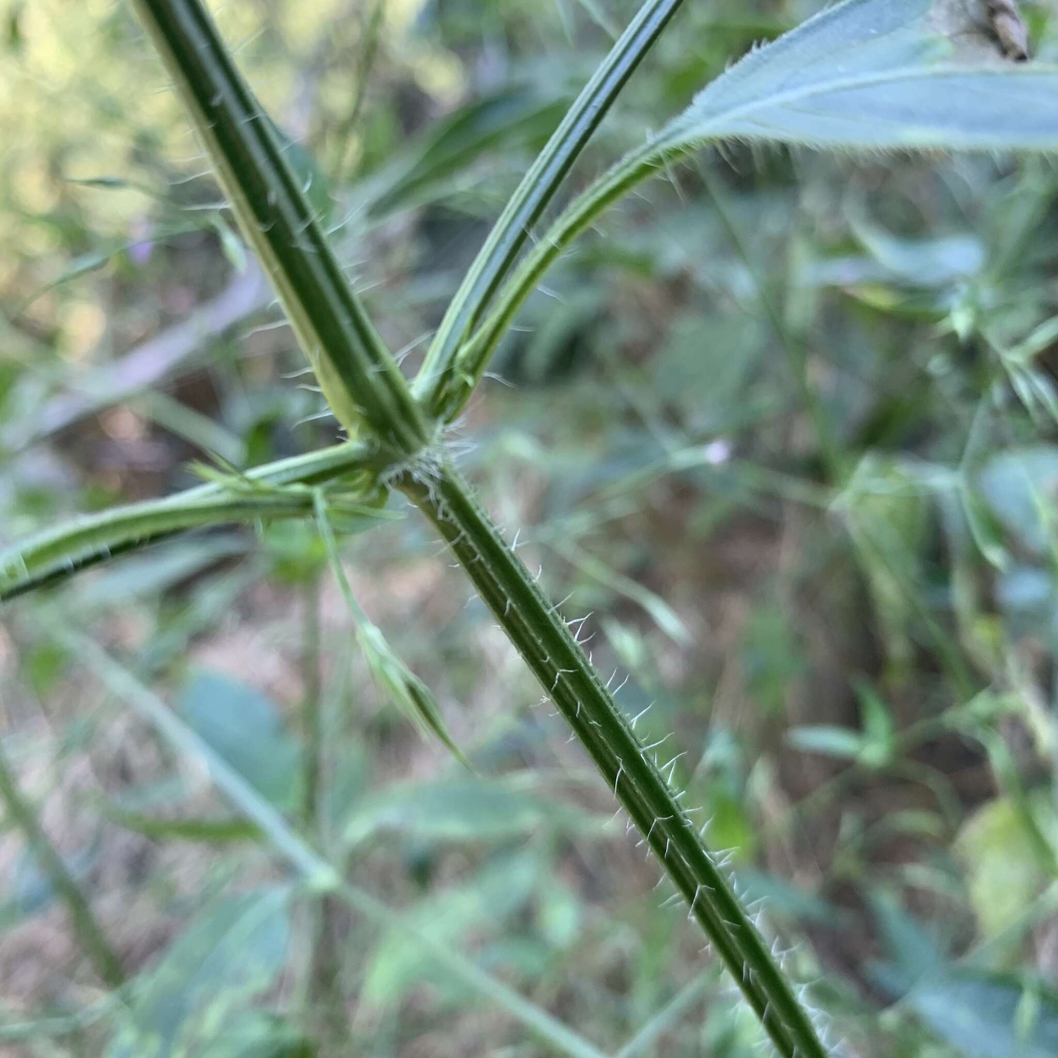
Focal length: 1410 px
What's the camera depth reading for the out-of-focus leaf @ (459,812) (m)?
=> It's 0.287 metres away.
